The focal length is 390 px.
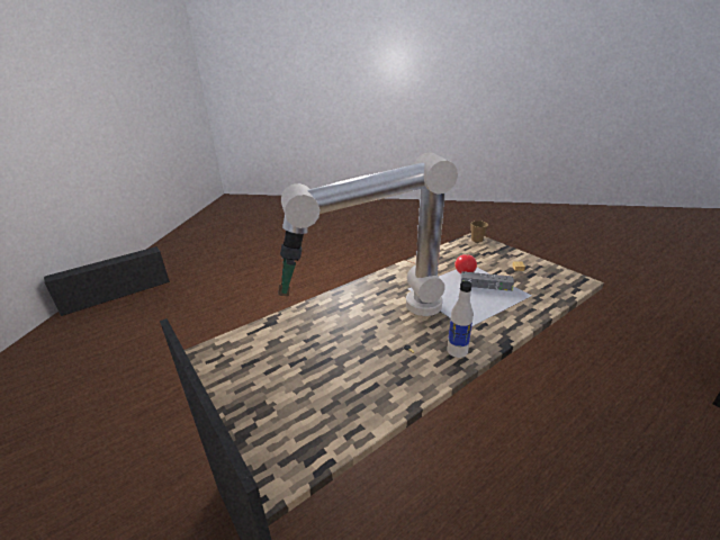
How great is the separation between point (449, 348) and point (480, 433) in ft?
2.591

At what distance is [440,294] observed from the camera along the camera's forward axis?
4.161 ft

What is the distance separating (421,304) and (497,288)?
329mm

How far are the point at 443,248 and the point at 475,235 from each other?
16.1 centimetres

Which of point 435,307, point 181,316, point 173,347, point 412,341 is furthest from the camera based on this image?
point 181,316

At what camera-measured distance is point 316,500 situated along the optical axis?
4.776 feet

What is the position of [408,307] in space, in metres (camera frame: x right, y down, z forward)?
(0.165, 0.127, 1.310)

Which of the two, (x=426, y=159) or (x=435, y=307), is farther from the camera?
(x=435, y=307)

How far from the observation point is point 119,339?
2309 mm

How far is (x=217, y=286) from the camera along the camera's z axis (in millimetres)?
2806

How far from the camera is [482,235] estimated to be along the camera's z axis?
175.0cm

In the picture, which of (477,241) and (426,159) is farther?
(477,241)

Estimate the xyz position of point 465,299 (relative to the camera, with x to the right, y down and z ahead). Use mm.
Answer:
(281, 80, 1037)

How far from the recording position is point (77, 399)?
1.908 meters

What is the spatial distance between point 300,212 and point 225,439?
1.857 feet

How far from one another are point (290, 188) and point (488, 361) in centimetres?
73.9

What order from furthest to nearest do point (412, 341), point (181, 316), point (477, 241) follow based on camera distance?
point (181, 316)
point (477, 241)
point (412, 341)

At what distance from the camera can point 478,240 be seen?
69.42 inches

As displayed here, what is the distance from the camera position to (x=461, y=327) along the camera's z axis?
106.6 centimetres

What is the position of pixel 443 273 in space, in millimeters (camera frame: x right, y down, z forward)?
(331, 16, 1533)

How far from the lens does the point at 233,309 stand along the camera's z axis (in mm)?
2544

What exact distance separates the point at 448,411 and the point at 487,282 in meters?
0.718
